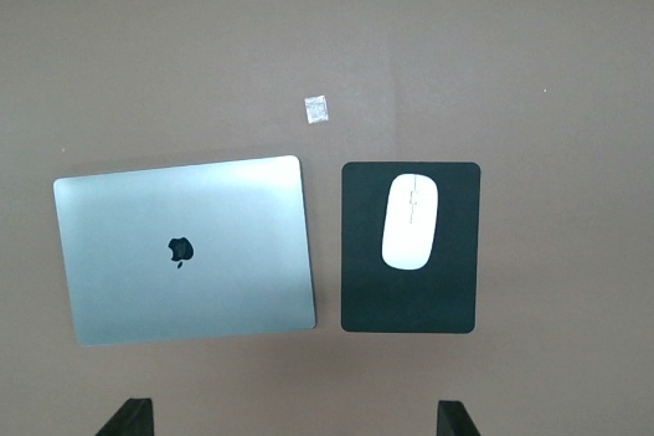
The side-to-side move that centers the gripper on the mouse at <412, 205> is 11.2 centimeters right.
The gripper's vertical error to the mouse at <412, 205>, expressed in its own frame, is 5.5 centimeters up.
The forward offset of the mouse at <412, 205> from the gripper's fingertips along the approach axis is 41.6 centimeters.
